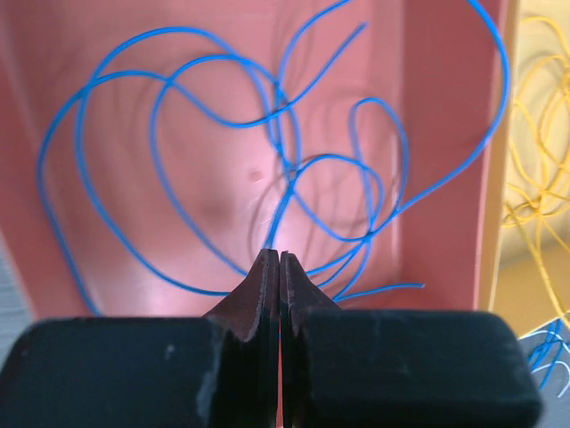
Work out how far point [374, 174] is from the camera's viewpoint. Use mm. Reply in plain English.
Approximately 203 mm.
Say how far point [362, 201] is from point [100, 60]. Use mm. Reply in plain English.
It's about 147 mm.
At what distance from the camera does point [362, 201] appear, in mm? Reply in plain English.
The depth is 206 mm.
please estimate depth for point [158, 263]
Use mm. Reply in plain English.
Roughly 167 mm from the viewpoint.
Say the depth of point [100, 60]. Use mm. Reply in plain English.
136 mm from the camera.
